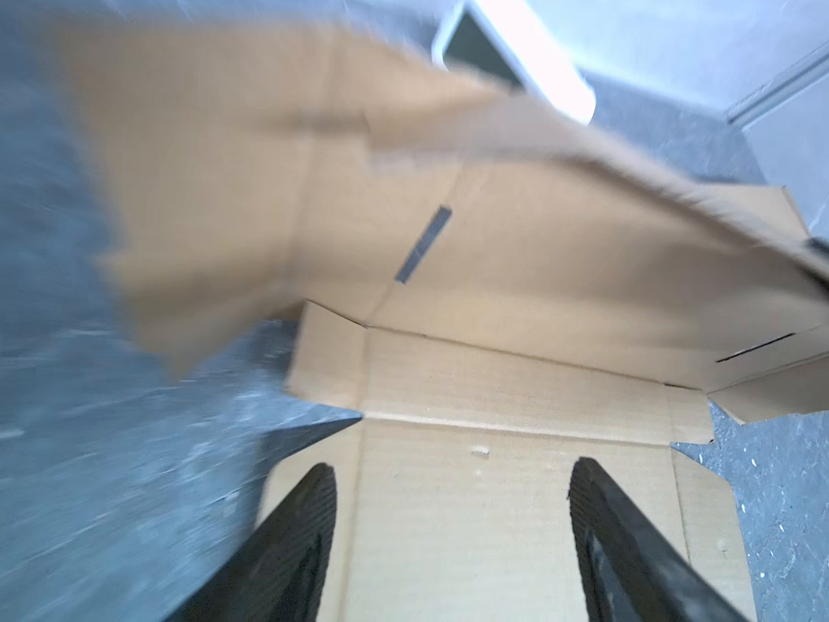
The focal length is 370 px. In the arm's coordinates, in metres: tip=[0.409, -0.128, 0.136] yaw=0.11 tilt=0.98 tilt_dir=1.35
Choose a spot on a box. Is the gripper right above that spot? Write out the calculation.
Box: pixel (533, 293)
Where the gripper would land: (348, 476)
Gap right in the image ≈ 0.076 m
Gap up in the image ≈ 0.084 m
Image right, in the arm's axes = (cos(yaw), sin(yaw)) = (cos(0.11), sin(0.11)) = (0.994, 0.110)
Image up, in the arm's axes = (-sin(yaw), cos(yaw)) = (-0.110, 0.994)
Move = gap right × image right + gap up × image up = 0.076 × (0.994, 0.110) + 0.084 × (-0.110, 0.994) = (0.066, 0.092) m
Target = tip + move = (0.409, -0.128) + (0.066, 0.092) = (0.475, -0.036) m
Distance to move = √(0.066² + 0.092²) = 0.113 m
Lined up (within 0.02 m)? 0.113 ≥ 0.02, so no
